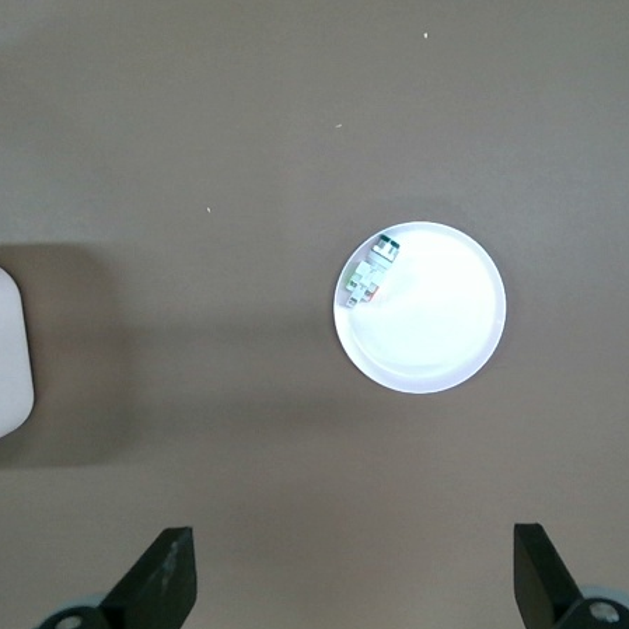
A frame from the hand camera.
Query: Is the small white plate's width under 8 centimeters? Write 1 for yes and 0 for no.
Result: 0
